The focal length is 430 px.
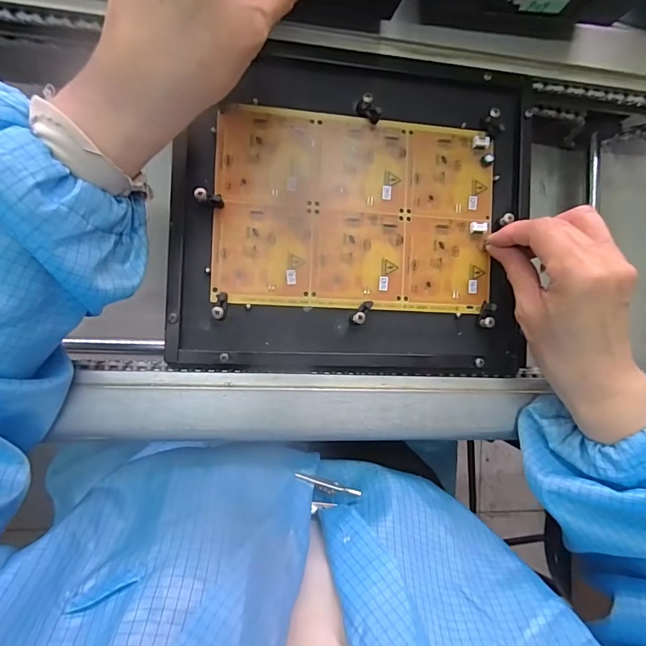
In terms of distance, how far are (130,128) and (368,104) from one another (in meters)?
0.195

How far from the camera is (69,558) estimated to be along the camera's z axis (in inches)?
8.61

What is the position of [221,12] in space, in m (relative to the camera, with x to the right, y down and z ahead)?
(-0.042, -0.130, 0.179)

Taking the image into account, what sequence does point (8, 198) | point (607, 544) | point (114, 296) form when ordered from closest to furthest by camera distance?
point (8, 198) → point (114, 296) → point (607, 544)

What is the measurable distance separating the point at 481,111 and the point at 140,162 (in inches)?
10.54

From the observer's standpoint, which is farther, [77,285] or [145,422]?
[145,422]

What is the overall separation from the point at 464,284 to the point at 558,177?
9.24 inches

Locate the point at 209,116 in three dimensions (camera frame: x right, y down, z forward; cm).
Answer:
(-8.1, -14.7, 30.3)

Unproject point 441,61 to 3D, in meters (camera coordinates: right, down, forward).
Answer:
(0.091, -0.201, 0.329)

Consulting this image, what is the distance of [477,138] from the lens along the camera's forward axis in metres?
0.334

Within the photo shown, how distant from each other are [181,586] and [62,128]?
0.211 metres

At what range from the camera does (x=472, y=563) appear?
0.288m

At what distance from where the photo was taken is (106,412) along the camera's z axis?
0.937 feet

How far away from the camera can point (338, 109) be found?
1.068 feet

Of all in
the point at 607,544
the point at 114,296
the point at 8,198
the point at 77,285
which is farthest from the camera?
the point at 607,544

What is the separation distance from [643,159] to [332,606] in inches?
21.42

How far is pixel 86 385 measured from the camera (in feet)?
0.931

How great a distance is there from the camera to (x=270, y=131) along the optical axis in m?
0.314

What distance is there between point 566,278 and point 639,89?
236mm

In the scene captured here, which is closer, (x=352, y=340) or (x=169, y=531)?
(x=169, y=531)

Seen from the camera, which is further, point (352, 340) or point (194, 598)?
point (352, 340)

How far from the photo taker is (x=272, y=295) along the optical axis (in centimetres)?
31.2

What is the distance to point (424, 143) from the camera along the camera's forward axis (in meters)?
0.331
